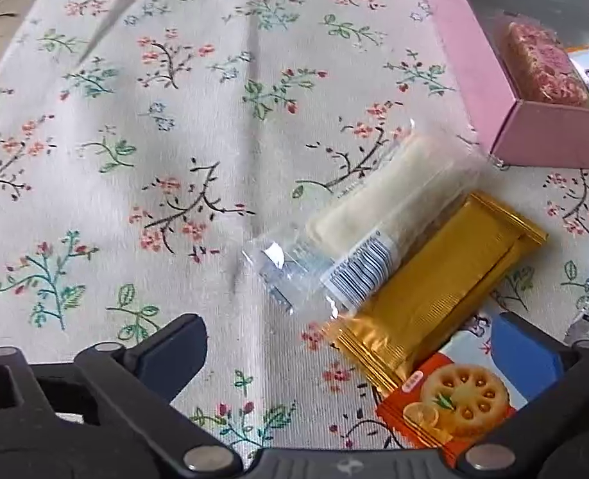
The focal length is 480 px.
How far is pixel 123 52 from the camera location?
0.897 ft

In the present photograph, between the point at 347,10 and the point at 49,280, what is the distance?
9.82 inches

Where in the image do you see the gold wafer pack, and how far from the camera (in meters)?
(439, 280), 0.183 meters

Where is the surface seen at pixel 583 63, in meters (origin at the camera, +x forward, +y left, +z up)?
(0.233, -0.171, 0.104)

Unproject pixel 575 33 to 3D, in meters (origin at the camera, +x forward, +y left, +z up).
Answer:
(0.308, -0.221, 0.163)

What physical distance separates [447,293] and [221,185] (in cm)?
11.3

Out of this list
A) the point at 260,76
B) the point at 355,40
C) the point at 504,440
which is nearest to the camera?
the point at 504,440

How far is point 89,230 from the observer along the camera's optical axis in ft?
0.675

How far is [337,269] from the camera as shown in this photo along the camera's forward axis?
0.180 m

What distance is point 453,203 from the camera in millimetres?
208

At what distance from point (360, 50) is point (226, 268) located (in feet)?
0.534

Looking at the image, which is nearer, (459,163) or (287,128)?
(459,163)

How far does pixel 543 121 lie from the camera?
19.9cm

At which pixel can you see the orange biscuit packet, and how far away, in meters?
(451,397), 0.159 meters

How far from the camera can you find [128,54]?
0.272m

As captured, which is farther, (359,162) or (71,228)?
(359,162)

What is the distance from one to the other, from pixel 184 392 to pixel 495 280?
133 millimetres

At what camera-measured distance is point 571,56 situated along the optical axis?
23.8 centimetres

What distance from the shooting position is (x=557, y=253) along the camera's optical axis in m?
0.202
